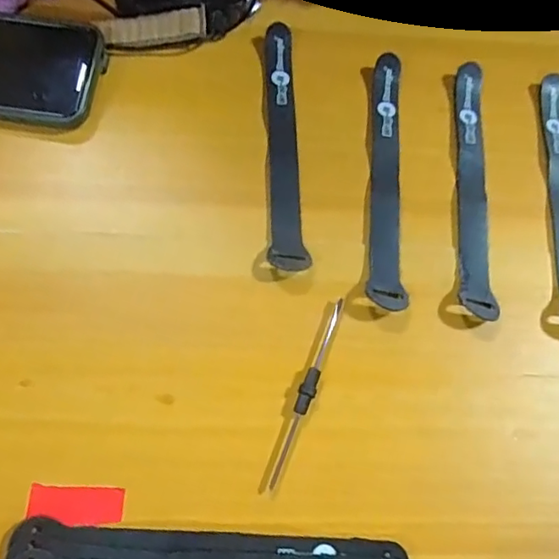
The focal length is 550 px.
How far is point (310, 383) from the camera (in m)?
0.31
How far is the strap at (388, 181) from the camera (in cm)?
36.8
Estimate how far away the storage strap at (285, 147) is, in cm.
37.3
